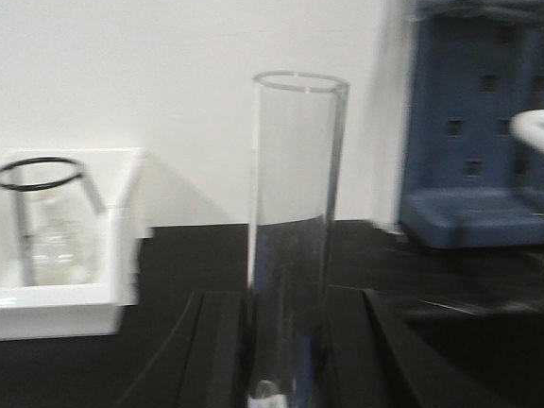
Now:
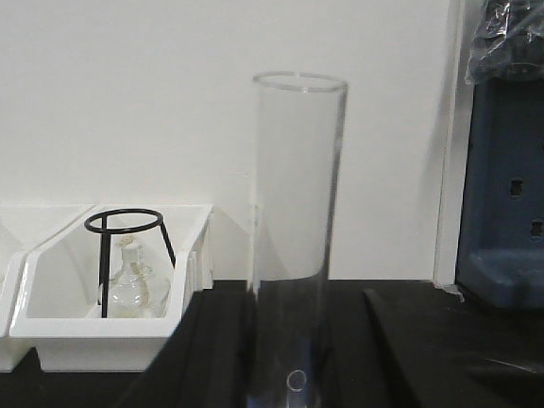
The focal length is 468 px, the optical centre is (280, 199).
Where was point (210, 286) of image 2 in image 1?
[149, 235]
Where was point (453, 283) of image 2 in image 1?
[392, 223]
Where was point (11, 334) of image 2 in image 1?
out of view
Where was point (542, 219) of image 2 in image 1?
[478, 158]
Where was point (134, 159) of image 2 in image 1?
[49, 100]
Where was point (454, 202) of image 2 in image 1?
[395, 143]
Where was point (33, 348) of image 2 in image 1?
out of view
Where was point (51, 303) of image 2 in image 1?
out of view
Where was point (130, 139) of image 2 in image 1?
[42, 77]
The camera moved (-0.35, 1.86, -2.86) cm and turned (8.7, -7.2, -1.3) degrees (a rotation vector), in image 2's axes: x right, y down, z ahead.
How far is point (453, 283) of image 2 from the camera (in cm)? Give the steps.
Same point in image 1: (392, 223)
Lens distortion: small
Without the rotation = (392, 223) rotated by (-8.7, 7.2, 1.3) degrees = (458, 301)
Disparity in y = 301 - 283 = 18 px
Pixels from centre = 301 - 199 = 102 px
Depth = (focal length * move down - pixels from centre * move ahead) / disparity = (468 * 1.86 - 102 * (-2.86)) / 18 = (870.48 - (-291.72)) / 18 = 1162.2 / 18 = 64.6 cm
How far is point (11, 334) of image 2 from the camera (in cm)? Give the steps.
Same point in image 1: out of view, so can't triangulate
Estimated depth ~ 42.4 cm
